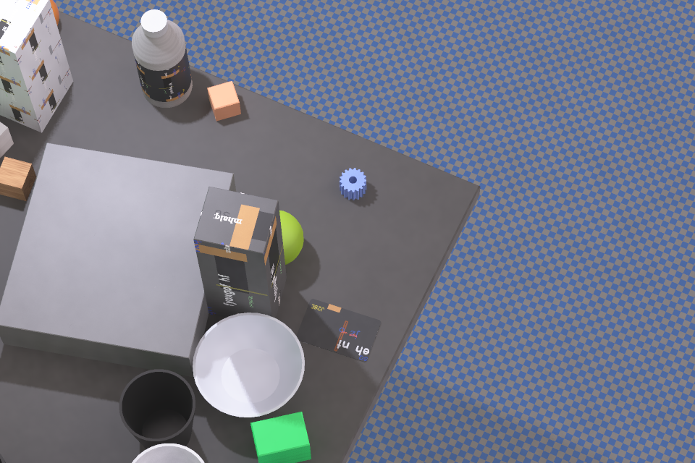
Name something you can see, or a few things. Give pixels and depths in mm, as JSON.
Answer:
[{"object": "block", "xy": [16, 179], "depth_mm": 2265}, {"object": "bottle", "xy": [161, 60], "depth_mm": 2243}]

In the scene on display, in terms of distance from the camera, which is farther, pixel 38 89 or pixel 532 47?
pixel 532 47

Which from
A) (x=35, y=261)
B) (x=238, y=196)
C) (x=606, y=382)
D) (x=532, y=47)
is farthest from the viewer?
(x=532, y=47)

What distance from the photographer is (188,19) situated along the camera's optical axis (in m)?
3.295

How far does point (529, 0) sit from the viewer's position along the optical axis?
10.828ft

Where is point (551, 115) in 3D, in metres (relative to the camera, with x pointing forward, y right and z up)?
(3.206, 0.337, 0.192)

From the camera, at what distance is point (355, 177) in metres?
2.273

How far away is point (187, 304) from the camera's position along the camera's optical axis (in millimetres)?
2166

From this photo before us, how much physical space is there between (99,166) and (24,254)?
13.7 cm

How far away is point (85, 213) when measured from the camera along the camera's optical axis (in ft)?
7.271

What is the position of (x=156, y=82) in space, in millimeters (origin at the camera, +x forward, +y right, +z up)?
(2284, -226, 176)

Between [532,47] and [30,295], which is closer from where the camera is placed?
[30,295]

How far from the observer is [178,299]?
216.9 centimetres

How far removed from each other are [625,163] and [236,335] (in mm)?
1152

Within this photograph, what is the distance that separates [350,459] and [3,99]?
0.934 metres

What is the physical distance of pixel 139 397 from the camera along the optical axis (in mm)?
2128

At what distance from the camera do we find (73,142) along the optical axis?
2323 millimetres

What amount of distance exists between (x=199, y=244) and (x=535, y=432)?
1068 mm
